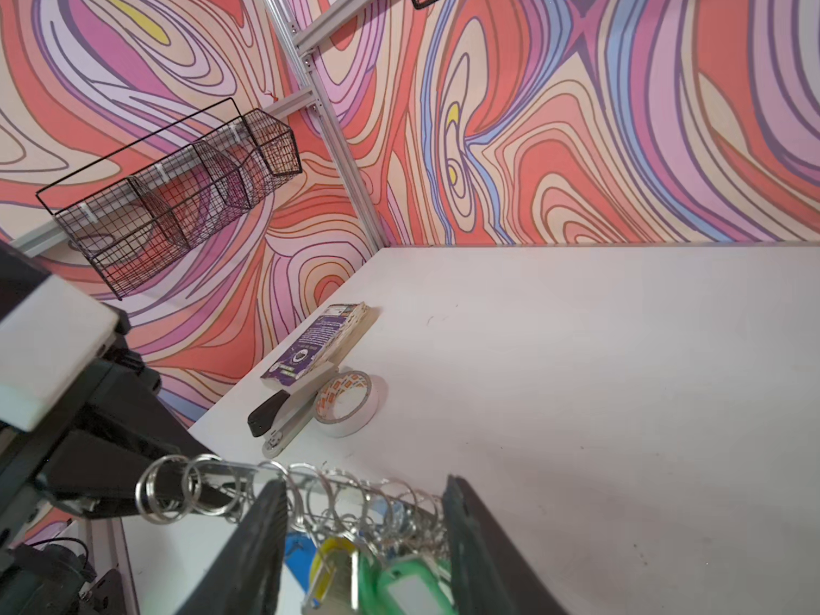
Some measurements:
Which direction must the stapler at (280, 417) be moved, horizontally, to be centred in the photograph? right
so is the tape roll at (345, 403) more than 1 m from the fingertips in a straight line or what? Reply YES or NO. NO
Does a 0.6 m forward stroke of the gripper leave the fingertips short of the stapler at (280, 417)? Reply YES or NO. NO
